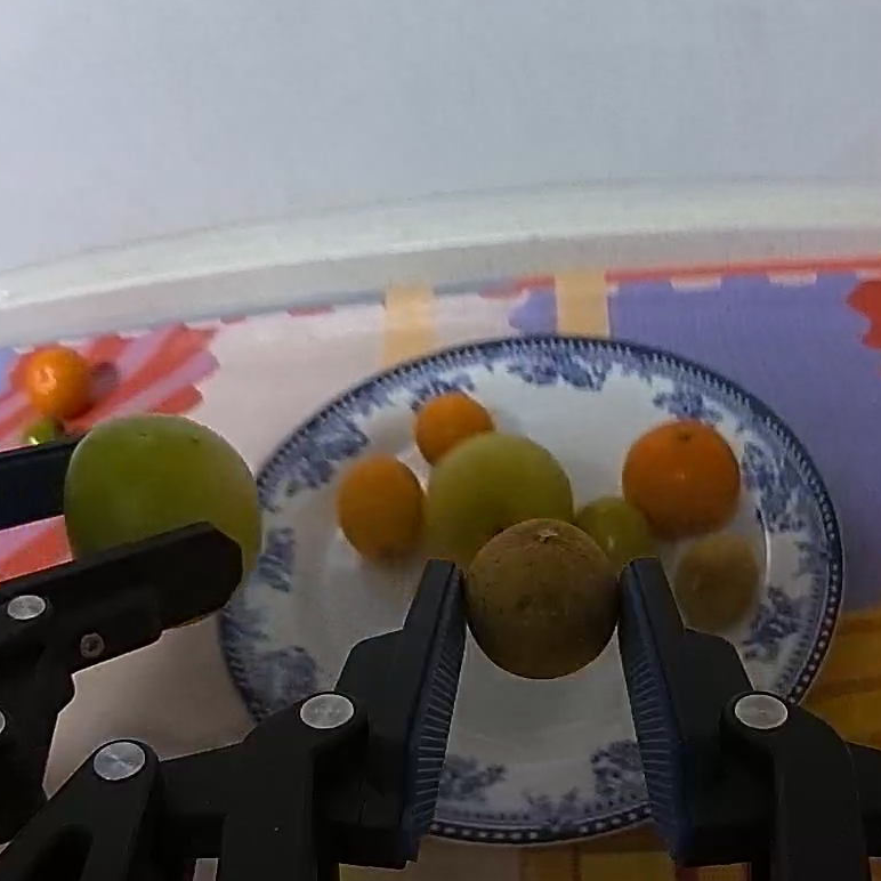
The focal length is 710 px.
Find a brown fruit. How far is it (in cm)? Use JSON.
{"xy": [540, 584], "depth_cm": 10.9}
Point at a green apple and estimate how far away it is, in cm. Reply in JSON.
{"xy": [160, 471], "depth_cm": 13.1}
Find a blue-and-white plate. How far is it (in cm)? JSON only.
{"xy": [540, 754], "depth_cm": 17.8}
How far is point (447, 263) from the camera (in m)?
0.35
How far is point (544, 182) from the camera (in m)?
0.34
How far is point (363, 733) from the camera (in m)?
0.07
